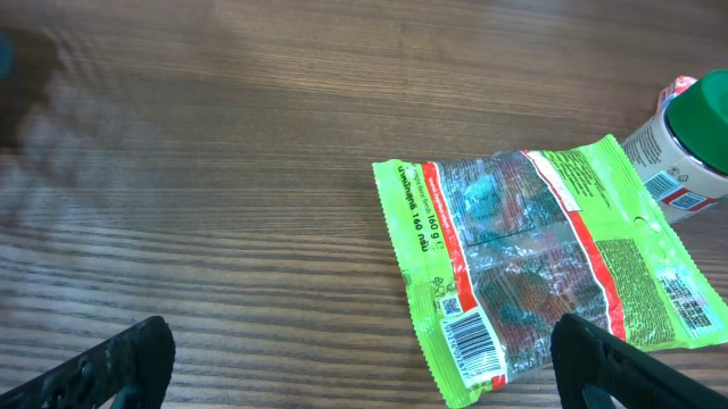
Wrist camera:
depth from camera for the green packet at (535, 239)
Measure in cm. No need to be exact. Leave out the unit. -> 21
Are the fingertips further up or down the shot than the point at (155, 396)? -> up
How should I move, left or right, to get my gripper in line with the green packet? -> right
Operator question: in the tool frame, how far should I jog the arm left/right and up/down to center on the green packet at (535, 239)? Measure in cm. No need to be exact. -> 10 right, then 4 down
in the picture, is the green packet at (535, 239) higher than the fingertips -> yes
